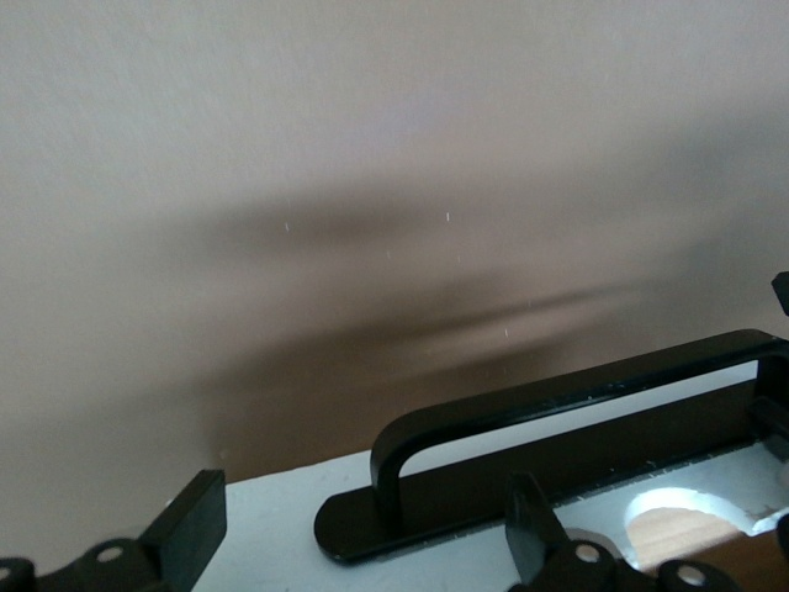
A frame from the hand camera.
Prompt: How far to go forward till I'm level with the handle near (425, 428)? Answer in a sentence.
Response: Only counting the approach direction, the handle near (425, 428) is forward of the fingertip plane by 2 cm.

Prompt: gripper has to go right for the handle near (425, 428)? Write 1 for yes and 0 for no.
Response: 1

